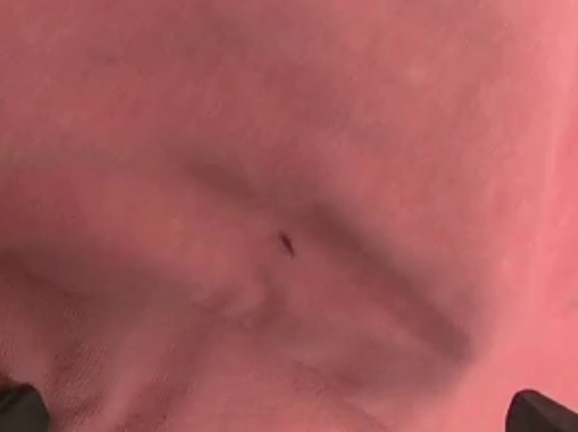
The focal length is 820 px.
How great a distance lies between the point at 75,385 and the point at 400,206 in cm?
6.9

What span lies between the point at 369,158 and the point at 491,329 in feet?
0.191

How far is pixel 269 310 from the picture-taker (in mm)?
160

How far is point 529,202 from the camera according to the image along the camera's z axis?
0.162m

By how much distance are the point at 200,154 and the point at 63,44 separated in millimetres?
29

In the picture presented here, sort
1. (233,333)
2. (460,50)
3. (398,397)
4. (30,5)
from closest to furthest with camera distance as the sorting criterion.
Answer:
1. (30,5)
2. (460,50)
3. (233,333)
4. (398,397)

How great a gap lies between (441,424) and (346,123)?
91 millimetres

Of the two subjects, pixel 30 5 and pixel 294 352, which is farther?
pixel 294 352

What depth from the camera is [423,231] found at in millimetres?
158

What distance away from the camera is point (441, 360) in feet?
0.594

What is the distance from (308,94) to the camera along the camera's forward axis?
0.137 m

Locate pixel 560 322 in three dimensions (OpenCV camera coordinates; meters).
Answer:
(0.070, 0.028, 0.210)

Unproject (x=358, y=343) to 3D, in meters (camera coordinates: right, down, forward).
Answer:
(0.015, 0.027, 0.171)

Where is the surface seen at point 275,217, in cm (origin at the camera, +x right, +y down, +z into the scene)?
(-0.2, 0.0, 15.0)

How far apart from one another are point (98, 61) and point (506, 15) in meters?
0.065

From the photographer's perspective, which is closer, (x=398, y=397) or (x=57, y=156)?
(x=57, y=156)

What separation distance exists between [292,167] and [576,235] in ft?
0.266

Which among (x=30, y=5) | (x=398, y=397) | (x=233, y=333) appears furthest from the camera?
(x=398, y=397)

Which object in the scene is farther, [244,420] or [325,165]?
[244,420]

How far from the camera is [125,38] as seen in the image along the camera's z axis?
12.3cm

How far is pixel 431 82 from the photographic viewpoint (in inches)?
5.51

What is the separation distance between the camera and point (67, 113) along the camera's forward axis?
125mm

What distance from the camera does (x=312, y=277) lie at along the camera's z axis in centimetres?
15.9
